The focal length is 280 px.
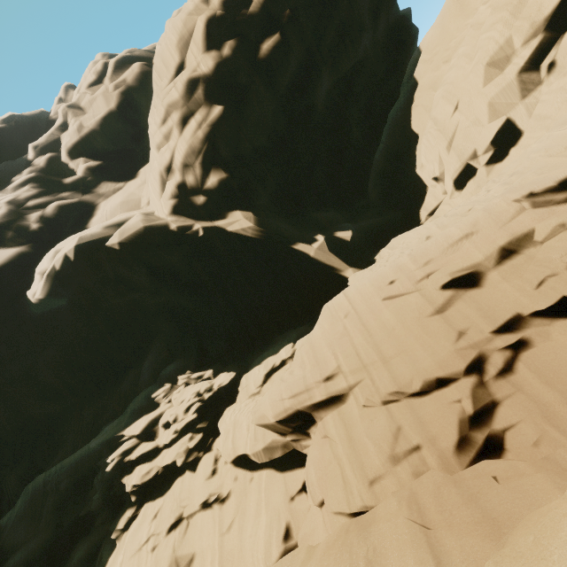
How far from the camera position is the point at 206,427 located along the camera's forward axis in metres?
14.9

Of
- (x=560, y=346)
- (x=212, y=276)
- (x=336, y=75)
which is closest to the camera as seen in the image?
(x=560, y=346)

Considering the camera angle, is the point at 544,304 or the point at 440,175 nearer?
the point at 544,304

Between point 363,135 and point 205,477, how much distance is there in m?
27.2

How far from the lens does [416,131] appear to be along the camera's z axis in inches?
707

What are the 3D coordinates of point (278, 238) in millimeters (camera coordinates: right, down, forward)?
(-329, -3021, 19141)

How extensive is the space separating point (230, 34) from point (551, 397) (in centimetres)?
3011

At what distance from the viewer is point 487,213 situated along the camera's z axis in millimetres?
9227

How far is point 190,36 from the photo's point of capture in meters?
24.2

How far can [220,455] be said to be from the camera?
13461 millimetres

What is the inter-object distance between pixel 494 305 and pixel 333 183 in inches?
696

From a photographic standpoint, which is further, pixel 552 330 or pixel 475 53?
pixel 475 53

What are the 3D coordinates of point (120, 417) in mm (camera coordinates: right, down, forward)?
(-10053, 8300, 17531)

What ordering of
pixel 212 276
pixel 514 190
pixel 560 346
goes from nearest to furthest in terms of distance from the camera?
1. pixel 560 346
2. pixel 514 190
3. pixel 212 276

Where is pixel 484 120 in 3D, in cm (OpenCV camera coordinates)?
(933, -760, 1318)

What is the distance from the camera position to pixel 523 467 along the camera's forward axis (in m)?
4.46

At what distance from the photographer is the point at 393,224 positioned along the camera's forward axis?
19.0 meters

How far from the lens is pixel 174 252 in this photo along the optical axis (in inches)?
819

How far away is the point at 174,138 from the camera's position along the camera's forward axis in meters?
23.2

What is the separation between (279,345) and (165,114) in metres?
20.9

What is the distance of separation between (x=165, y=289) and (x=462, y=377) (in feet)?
64.9

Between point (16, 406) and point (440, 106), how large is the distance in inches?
1358

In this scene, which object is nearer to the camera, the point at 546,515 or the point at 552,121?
the point at 546,515
